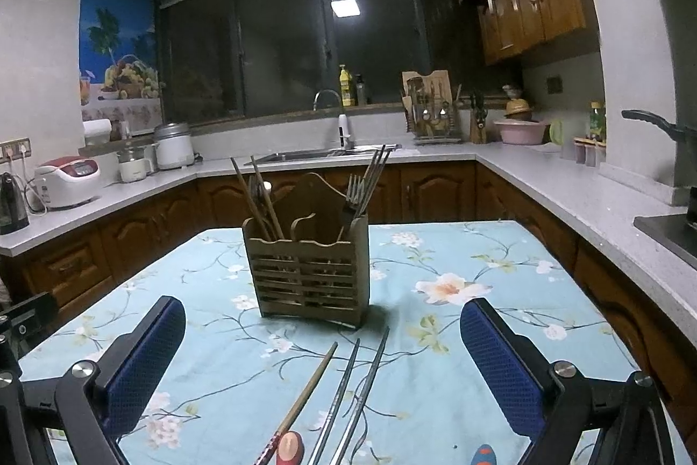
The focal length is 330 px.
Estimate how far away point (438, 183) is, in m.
1.451
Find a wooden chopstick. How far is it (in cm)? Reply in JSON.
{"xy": [314, 379], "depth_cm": 31.0}
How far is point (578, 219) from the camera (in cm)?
48.1
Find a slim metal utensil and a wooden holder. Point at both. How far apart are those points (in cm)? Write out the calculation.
Slim metal utensil: pixel (374, 366), depth ≈ 31.9 cm
Wooden holder: pixel (314, 276), depth ≈ 39.6 cm
Offset in the image plane ≈ 10.6 cm
Depth offset = 39.6 - 31.9 = 7.7 cm
Distance = √(offset in the image plane² + depth offset²) = √(10.6² + 7.7²) = 13.1 cm
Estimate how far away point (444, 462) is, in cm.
18.8
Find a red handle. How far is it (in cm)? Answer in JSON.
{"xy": [291, 449], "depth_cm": 21.4}
